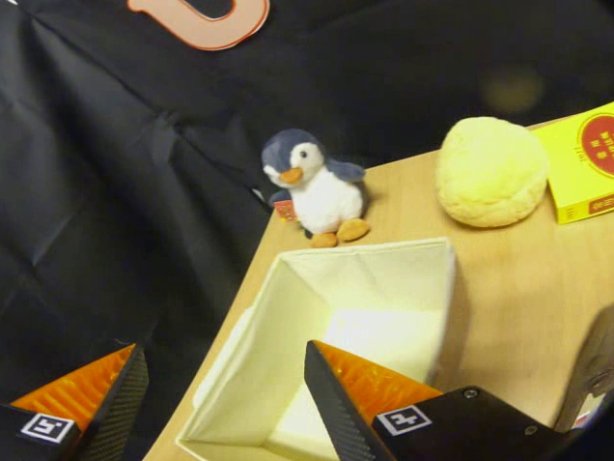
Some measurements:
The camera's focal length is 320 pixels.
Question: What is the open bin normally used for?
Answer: Holding or storing things.

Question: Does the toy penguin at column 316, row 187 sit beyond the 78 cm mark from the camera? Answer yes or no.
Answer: no

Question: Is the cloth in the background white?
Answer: No, it's black.

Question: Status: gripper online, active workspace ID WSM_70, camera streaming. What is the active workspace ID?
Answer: The active workspace ID is WSM_70.

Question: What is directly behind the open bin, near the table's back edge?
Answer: It is a blue and white plush penguin.

